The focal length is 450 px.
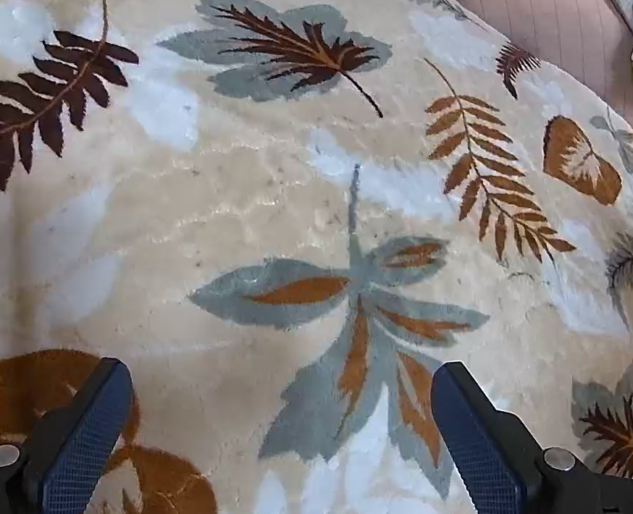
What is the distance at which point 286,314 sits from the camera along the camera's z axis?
0.197m

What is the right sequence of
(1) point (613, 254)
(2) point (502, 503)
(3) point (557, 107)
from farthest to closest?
(3) point (557, 107) → (1) point (613, 254) → (2) point (502, 503)

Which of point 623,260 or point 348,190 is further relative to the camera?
point 623,260

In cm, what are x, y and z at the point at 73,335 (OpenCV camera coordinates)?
(-9.3, 3.1, 15.3)

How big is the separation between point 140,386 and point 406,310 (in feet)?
0.447

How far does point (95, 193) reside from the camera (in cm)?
18.3

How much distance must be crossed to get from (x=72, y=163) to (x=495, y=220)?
0.262 m

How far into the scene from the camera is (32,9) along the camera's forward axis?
0.561ft

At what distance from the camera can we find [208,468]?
153 mm

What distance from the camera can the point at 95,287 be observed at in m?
0.165

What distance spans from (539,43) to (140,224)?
576mm

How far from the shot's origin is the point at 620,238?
1.236ft

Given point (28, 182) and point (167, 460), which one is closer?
point (167, 460)

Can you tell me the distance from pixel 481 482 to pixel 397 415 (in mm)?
120

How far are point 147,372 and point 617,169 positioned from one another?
1.753 feet

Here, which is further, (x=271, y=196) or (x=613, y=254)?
(x=613, y=254)

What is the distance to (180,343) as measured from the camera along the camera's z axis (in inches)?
6.74

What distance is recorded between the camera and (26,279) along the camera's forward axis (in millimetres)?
152

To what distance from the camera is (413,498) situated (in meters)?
0.184

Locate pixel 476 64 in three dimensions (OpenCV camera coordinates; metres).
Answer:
(0.159, -0.186, 0.387)

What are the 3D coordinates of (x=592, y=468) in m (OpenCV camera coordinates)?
(0.198, 0.147, 0.246)

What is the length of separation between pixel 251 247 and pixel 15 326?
0.362 ft

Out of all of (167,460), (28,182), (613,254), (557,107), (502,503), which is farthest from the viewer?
(557,107)
